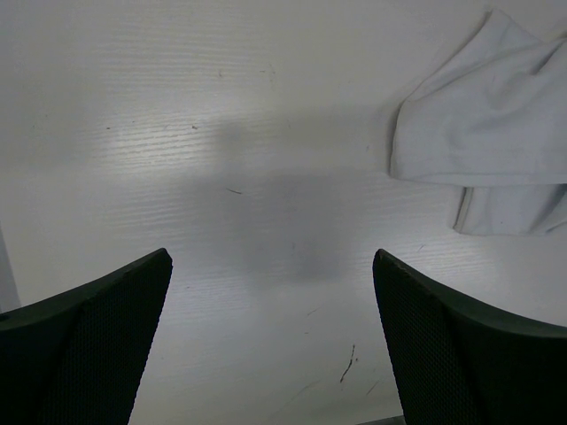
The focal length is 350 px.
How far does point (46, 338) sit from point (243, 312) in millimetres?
237

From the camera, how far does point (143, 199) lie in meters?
0.268

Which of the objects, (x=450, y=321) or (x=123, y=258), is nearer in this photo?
(x=450, y=321)

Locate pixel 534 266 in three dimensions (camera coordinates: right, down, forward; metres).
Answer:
(0.248, 0.050, 0.339)

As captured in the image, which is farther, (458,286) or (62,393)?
(458,286)

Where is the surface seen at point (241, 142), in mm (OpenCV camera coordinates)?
(-33, -57, 271)

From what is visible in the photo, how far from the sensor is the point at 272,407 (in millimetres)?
324

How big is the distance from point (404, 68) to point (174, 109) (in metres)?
0.185

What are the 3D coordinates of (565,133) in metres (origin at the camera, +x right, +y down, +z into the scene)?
(0.256, -0.075, 0.313)

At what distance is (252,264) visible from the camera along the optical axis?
293 millimetres

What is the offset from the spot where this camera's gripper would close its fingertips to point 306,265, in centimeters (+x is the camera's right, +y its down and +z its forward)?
(2.5, 2.6, 15.1)

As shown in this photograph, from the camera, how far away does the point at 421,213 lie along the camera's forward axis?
12.15 inches

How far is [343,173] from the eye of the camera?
0.950 ft

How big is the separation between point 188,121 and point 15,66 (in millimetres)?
120

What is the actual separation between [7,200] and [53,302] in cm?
22.0

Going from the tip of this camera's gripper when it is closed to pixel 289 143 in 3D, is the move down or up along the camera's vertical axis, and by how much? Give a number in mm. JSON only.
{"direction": "up", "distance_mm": 74}

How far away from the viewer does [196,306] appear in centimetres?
29.2

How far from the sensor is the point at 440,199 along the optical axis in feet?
1.014

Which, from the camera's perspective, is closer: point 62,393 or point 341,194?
point 62,393

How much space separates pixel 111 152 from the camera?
25.8cm

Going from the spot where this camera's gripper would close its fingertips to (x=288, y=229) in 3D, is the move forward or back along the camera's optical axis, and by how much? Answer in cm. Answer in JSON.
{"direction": "forward", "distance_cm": 14.2}

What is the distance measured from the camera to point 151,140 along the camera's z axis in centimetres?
26.0

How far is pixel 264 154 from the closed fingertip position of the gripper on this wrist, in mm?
143

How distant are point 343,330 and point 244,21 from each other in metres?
0.270

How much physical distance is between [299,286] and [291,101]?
154 mm

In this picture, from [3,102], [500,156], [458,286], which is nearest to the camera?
[3,102]

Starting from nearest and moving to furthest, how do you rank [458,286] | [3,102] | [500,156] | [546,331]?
1. [546,331]
2. [3,102]
3. [500,156]
4. [458,286]
